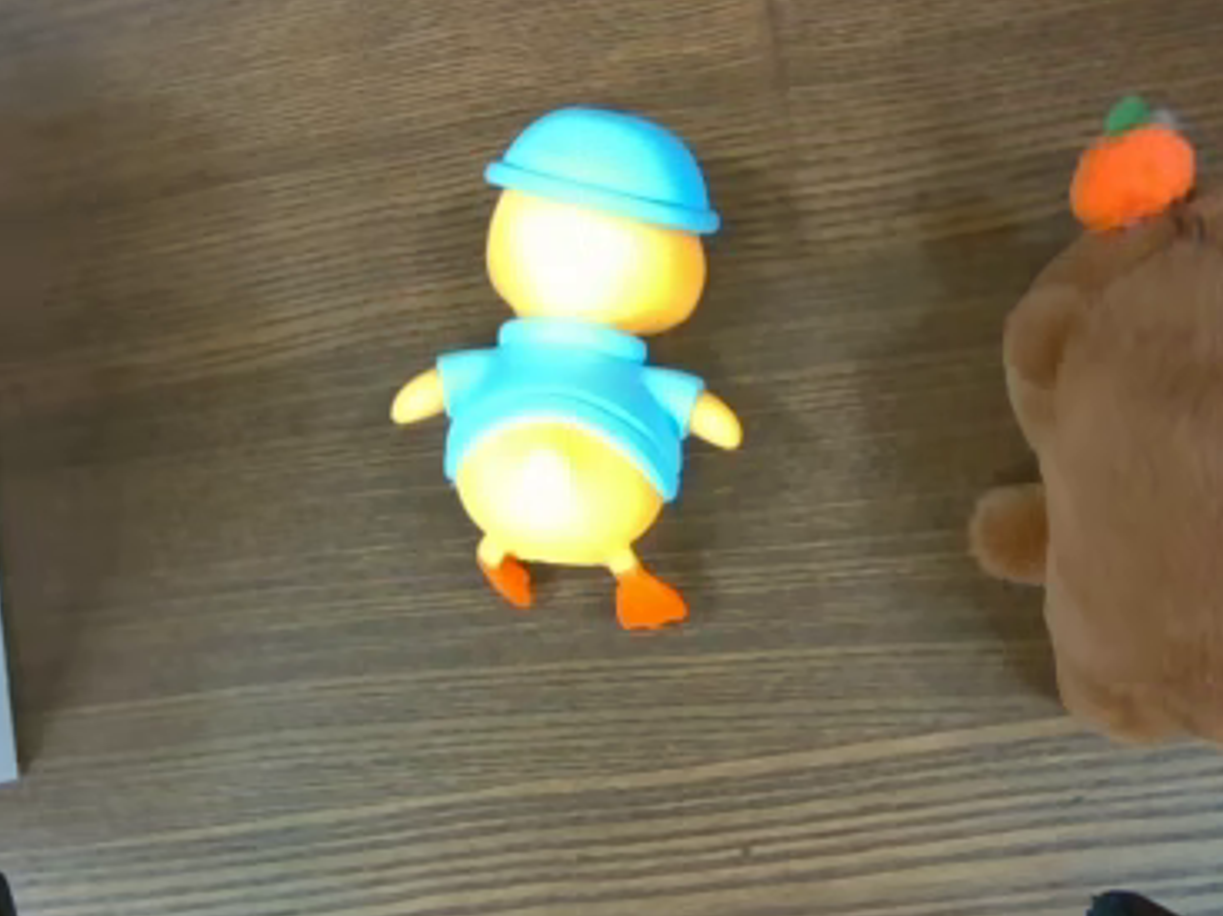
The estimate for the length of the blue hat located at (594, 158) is 4.2 centimeters.
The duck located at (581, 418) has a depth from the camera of 22.6 centimeters.
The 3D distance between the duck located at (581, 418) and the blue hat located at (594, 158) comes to 5.8 centimeters.
